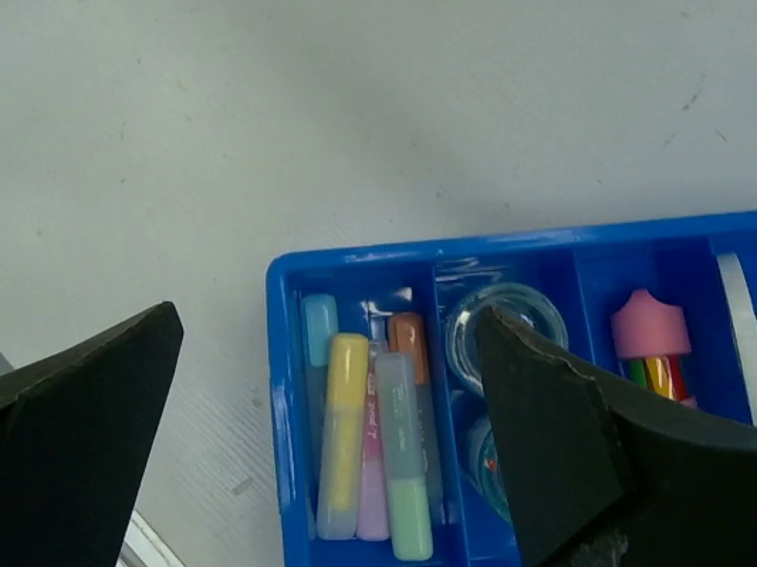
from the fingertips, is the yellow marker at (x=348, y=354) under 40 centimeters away yes
